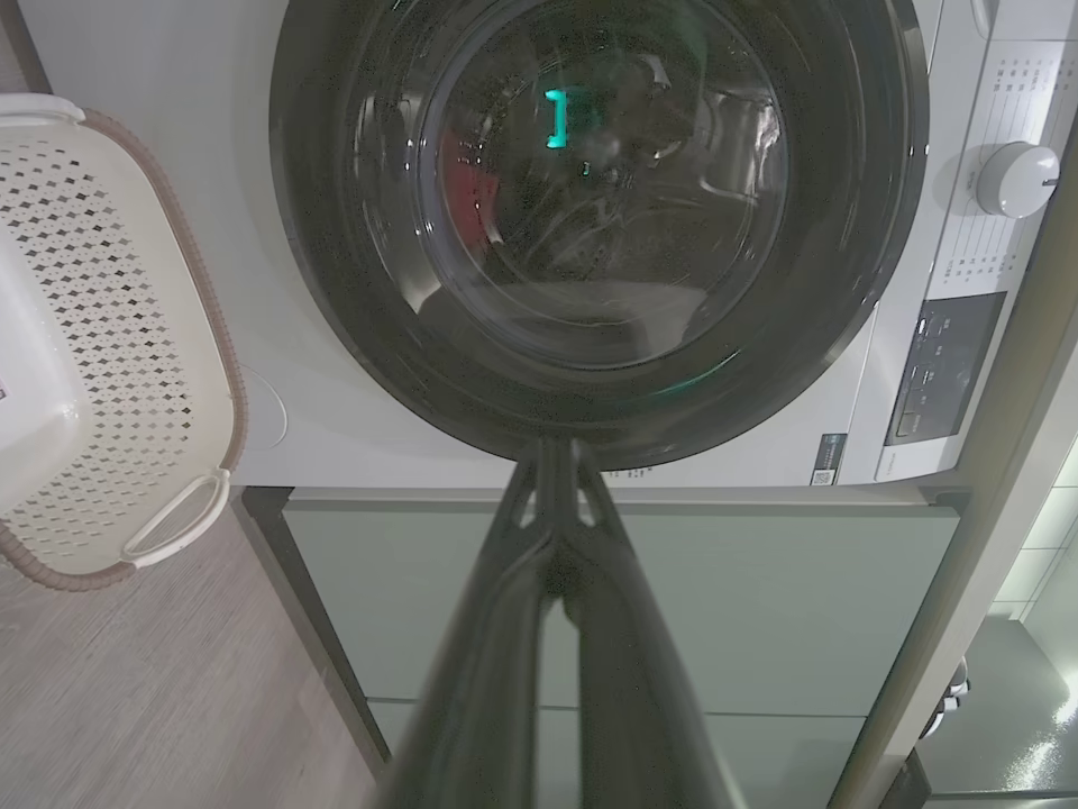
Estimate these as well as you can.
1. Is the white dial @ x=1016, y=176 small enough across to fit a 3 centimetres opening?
No.
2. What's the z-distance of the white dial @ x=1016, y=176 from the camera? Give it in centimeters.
41.5 centimetres, roughly.
